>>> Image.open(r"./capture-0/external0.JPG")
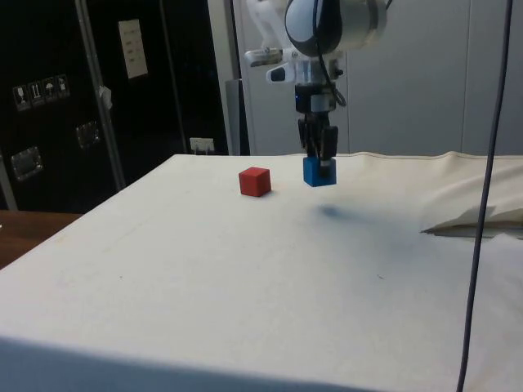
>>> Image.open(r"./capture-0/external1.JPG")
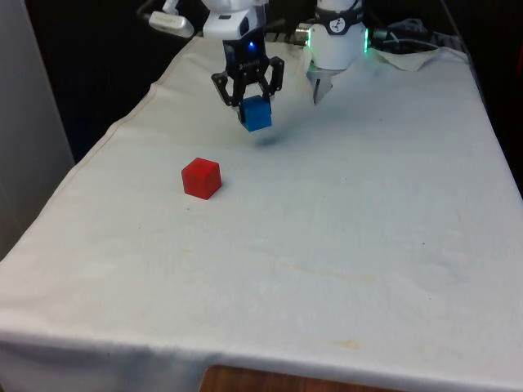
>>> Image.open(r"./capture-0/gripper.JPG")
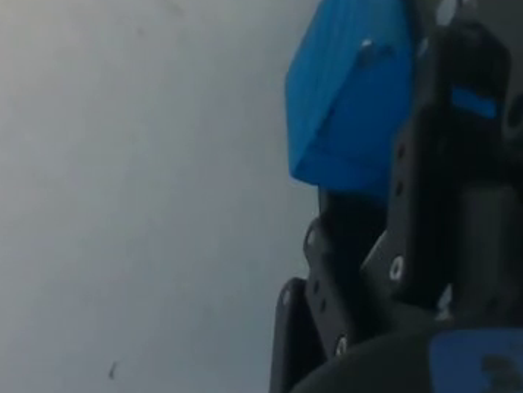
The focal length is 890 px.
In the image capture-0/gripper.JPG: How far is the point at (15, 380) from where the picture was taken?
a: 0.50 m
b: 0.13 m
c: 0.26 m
a: 0.50 m
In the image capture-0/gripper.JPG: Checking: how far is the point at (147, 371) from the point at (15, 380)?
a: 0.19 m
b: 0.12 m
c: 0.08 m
c: 0.08 m
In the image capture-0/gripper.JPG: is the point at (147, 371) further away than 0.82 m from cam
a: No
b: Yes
a: No
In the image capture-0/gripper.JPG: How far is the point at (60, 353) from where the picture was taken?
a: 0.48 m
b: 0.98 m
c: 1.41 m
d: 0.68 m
a: 0.48 m
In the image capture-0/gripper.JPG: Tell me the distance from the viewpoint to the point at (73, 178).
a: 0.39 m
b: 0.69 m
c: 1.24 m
a: 0.39 m
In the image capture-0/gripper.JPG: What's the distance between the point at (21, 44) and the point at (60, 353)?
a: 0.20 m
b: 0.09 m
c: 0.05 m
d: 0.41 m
a: 0.20 m
